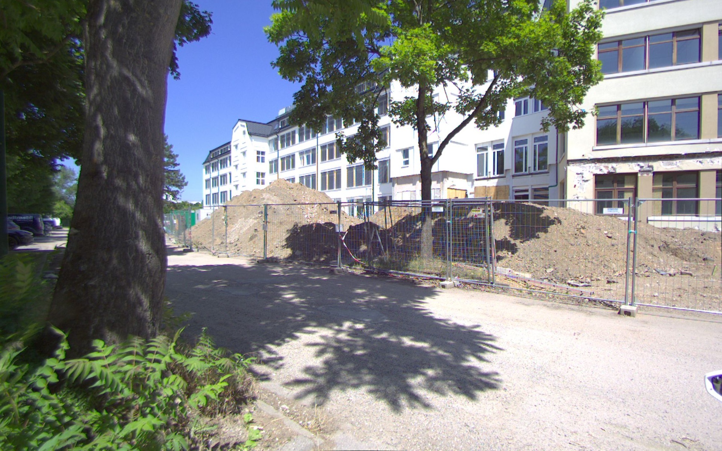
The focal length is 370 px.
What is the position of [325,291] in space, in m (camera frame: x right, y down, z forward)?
(-0.81, 1.28, 7.85)

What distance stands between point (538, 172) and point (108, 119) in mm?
32774

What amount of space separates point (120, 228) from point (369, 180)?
45.4 meters

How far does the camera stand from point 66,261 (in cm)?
214

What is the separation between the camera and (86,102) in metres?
2.25

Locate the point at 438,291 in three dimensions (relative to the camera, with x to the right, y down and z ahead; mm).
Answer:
(1611, 1311, 7988)

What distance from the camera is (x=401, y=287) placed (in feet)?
27.3

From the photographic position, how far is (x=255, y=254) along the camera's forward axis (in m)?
15.0

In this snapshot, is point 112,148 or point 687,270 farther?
point 687,270

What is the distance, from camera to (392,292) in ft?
25.8

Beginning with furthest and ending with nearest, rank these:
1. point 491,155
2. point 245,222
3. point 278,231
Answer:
point 491,155 → point 245,222 → point 278,231

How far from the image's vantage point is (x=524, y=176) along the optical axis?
3148 centimetres

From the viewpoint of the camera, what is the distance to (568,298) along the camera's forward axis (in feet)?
24.4

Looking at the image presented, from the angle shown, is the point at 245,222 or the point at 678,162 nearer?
the point at 245,222

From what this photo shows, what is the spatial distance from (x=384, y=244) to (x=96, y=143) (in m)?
10.2

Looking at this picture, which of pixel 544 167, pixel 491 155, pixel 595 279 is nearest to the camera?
pixel 595 279

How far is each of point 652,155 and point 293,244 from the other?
72.2 feet

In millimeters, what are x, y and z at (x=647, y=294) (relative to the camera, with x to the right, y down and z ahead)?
(6034, 1342, 7871)

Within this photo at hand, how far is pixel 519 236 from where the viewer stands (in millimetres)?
12462

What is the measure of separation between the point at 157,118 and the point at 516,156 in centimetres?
4142

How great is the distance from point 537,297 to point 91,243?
7654 mm

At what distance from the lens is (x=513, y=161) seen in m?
39.5
